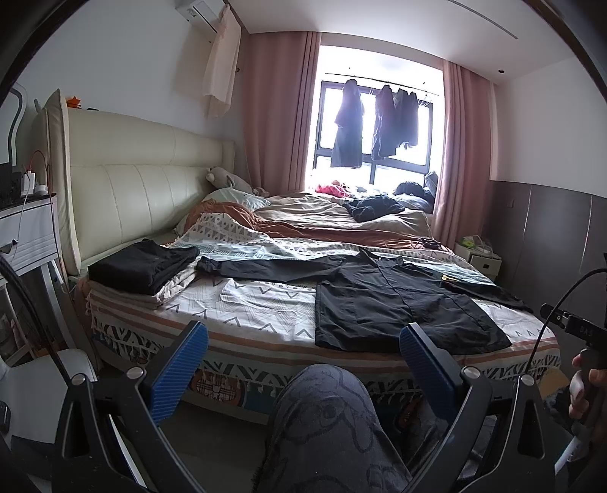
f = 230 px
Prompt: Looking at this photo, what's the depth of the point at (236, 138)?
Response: 198.8 cm or so.

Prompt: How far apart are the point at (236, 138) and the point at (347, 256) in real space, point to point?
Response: I get 171.7 cm.

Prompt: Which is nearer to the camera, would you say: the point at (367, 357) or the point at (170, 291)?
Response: Should be the point at (367, 357).

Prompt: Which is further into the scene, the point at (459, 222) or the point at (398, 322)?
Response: the point at (459, 222)

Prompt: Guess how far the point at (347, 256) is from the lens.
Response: Approximately 99.5 cm.

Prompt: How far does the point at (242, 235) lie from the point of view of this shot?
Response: 116.1 cm from the camera.

